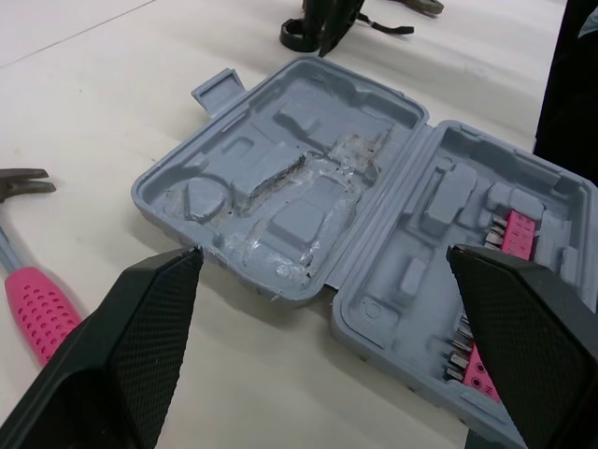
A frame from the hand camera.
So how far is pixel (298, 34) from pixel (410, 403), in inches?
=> 13.4 in
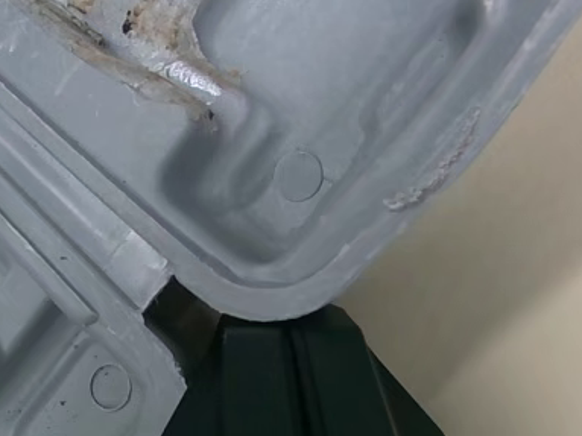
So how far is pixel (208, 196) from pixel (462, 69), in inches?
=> 1.6 in
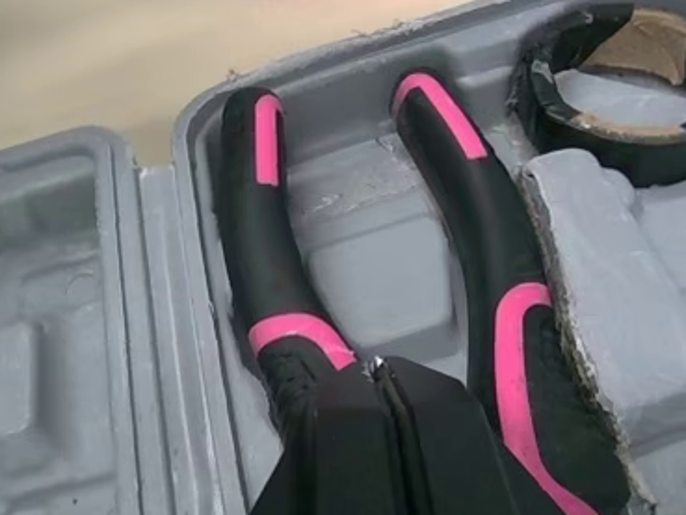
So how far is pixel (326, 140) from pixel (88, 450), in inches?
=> 3.4 in
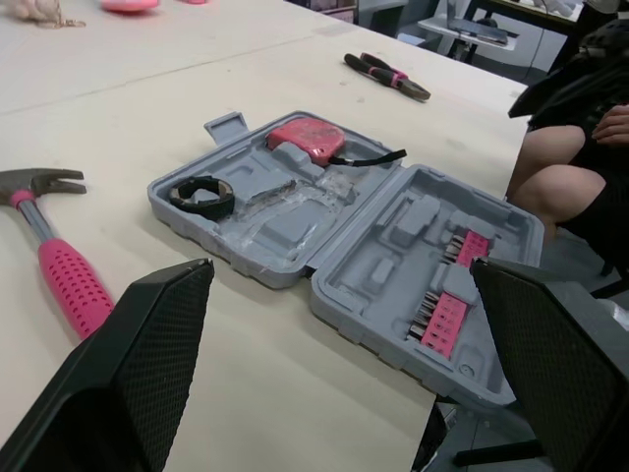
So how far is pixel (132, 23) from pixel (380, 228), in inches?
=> 20.9 in
